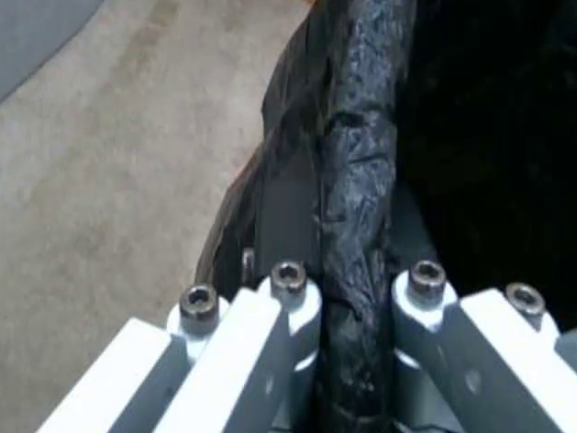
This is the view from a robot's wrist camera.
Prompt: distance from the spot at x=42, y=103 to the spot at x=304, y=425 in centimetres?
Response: 65.7

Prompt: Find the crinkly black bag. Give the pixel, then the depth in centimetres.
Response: x=360, y=192, 9.4 cm

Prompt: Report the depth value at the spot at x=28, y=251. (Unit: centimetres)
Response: 50.7

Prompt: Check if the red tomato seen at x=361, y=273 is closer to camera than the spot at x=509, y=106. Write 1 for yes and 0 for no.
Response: red tomato not found

